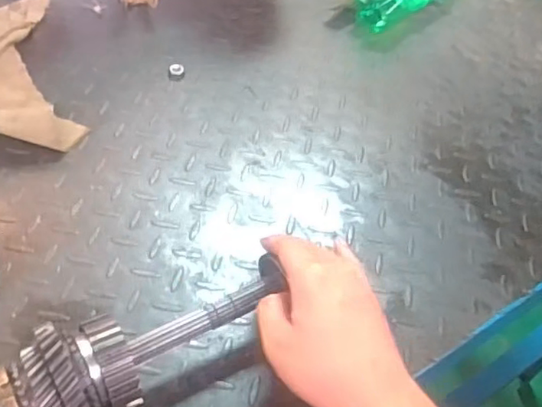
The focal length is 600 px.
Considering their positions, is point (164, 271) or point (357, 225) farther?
point (357, 225)

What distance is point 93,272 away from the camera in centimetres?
49.6

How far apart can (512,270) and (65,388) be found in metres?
0.39

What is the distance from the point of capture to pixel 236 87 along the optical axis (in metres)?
0.69

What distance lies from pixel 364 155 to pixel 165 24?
328 mm

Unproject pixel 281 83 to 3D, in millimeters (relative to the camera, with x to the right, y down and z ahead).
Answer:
(12, -142, 703)

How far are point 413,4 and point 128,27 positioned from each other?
38.1 cm

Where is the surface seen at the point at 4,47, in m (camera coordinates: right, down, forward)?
(-0.304, -0.177, 0.671)

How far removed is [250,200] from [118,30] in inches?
13.26

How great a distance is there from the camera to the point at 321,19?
0.81 meters

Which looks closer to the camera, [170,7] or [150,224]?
[150,224]

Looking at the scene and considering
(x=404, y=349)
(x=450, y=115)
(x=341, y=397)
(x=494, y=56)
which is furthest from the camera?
(x=494, y=56)

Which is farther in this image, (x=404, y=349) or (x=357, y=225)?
(x=357, y=225)

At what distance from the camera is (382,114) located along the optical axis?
685 millimetres

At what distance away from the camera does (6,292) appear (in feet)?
1.56

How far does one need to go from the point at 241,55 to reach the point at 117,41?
6.23 inches

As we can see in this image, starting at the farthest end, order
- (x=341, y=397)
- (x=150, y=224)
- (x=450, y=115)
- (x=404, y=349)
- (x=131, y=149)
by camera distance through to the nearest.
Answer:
(x=450, y=115) > (x=131, y=149) > (x=150, y=224) > (x=404, y=349) > (x=341, y=397)

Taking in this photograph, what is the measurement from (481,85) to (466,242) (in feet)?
0.89

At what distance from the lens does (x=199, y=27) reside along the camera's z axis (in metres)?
0.77

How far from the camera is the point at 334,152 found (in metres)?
0.63

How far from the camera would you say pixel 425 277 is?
0.53m

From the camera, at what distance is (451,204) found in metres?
0.60

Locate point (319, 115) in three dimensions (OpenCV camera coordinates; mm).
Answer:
(54, -99, 671)
